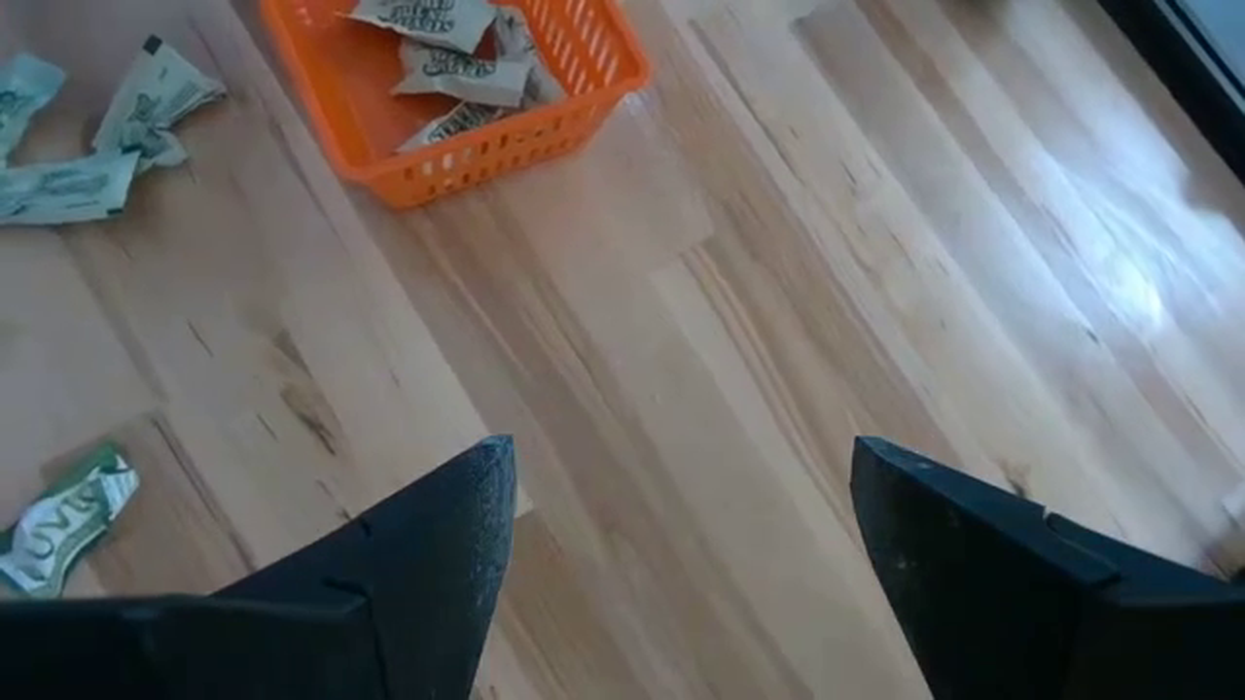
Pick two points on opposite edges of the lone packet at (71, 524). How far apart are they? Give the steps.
True size: about 2.3 cm
Endpoints: (42, 494), (92, 546)
Apparent size = sqrt((92 - 42)^2 + (546 - 494)^2) = 72 px
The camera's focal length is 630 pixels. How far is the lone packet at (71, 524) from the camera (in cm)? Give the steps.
Depth = focal length * true size / apparent size = 630 * 2.3 / 72 = 20.1 cm
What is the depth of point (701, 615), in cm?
23.7
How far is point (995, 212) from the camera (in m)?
0.304
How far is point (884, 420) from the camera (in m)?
0.268
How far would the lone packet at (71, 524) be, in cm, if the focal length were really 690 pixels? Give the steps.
Depth = focal length * true size / apparent size = 690 * 2.3 / 72 = 22.0 cm
